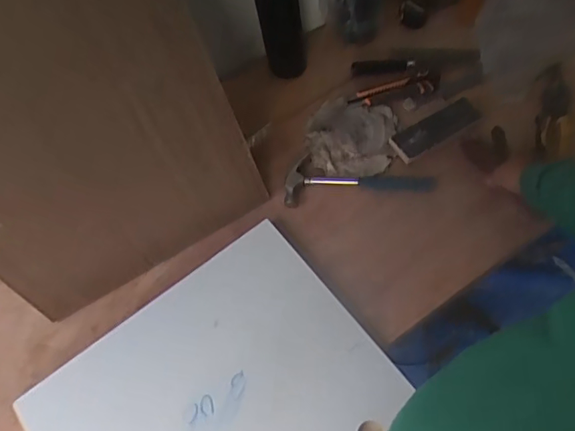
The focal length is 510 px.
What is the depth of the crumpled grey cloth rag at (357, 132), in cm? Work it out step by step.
Opposite edges: (306, 132), (396, 132)
Physical size ≈ 16.2 cm
Size in the image = 396 - 306 = 90 px
Distance = focal length · physical size / size in the image = 510 · 16.2 / 90 = 91.8 cm
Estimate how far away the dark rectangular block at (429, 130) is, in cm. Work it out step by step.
Opposite edges: (396, 152), (473, 105)
Physical size ≈ 16.0 cm
Size in the image = √((473 - 396)² + (152 - 105)²) = 90 px
Distance = focal length · physical size / size in the image = 510 · 16.0 / 90 = 90.7 cm
